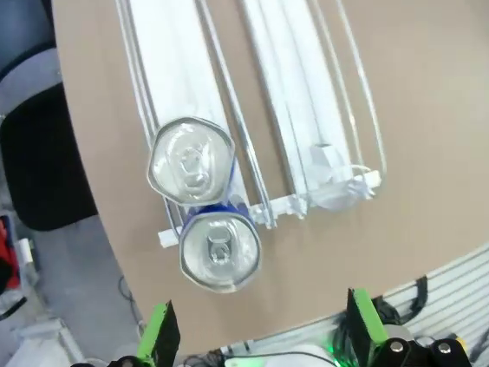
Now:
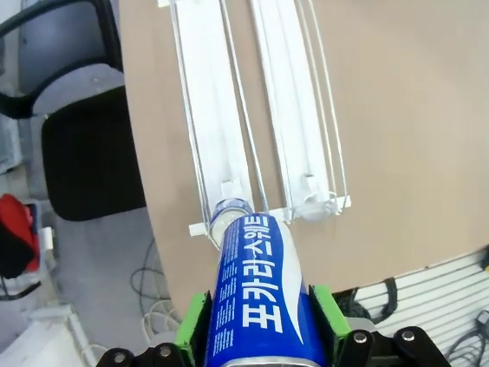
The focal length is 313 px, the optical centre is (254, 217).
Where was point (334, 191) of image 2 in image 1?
[359, 162]
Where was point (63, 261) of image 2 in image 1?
[46, 273]
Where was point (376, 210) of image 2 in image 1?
[412, 187]
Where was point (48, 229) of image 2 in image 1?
[25, 241]
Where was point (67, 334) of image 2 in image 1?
[60, 350]
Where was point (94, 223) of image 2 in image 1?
[72, 228]
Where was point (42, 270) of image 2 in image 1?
[24, 285]
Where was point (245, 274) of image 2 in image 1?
out of view
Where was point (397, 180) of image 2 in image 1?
[435, 145]
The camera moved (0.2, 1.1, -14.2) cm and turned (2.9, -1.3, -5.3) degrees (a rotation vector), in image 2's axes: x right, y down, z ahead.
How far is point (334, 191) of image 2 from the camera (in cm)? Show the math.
In image 1: (359, 162)
Lens distortion: too large to triangulate
Depth: about 46.9 cm
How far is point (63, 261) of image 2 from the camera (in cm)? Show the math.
In image 1: (46, 273)
Lens distortion: too large to triangulate
Depth: about 136.6 cm
